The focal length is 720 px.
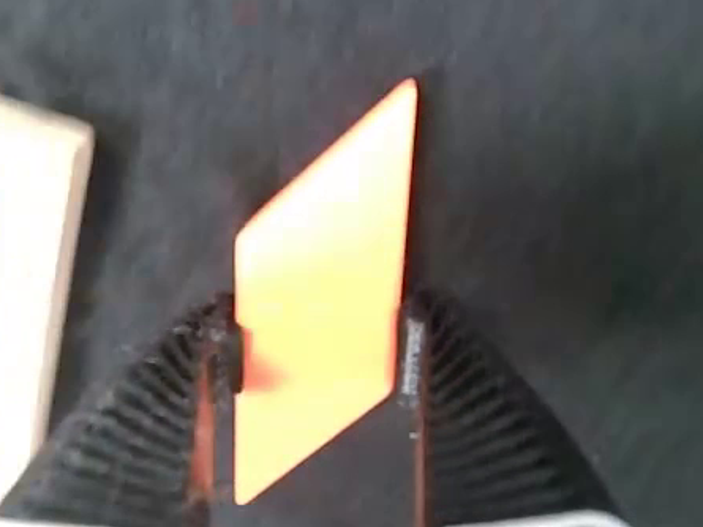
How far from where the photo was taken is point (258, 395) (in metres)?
0.134

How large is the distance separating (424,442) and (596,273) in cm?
5.5

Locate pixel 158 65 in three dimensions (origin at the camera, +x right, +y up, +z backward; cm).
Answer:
(-3.1, 3.2, -11.4)

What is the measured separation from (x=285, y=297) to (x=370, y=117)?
3.4cm

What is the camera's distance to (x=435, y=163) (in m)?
0.122

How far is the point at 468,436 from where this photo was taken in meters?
0.097

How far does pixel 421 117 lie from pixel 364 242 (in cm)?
2.3

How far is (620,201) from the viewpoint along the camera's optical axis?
125mm

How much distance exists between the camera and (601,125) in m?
0.117

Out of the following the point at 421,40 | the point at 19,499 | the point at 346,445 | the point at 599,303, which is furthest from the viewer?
the point at 346,445

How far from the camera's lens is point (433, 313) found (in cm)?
12.3

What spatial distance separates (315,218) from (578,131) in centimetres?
4.6

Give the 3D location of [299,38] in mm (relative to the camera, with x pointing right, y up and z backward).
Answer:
(-8, 35, -111)

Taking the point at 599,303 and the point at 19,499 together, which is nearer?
the point at 19,499

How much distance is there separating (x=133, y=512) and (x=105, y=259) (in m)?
0.061

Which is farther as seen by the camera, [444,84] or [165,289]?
[165,289]

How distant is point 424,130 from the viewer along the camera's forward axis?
11.9 cm

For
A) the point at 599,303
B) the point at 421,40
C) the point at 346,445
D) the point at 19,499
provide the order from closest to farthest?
the point at 19,499 < the point at 421,40 < the point at 599,303 < the point at 346,445

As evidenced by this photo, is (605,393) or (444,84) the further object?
(605,393)

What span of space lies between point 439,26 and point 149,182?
0.185 ft

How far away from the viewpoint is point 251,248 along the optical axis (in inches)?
4.74

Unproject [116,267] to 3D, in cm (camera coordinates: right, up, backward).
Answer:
(-4.4, -0.1, -13.6)

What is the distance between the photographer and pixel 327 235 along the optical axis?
118 millimetres
